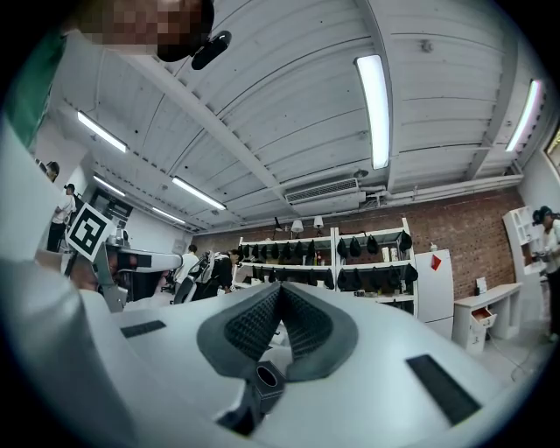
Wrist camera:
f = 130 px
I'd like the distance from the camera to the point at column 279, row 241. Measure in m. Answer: 2.39
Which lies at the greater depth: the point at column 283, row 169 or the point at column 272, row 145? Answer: point at column 283, row 169
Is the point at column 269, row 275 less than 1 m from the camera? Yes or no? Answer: No.
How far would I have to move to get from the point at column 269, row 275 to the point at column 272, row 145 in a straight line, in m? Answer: 2.15
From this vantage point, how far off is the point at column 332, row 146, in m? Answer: 1.66
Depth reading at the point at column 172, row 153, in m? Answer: 1.90
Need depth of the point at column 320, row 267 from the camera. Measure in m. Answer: 1.80
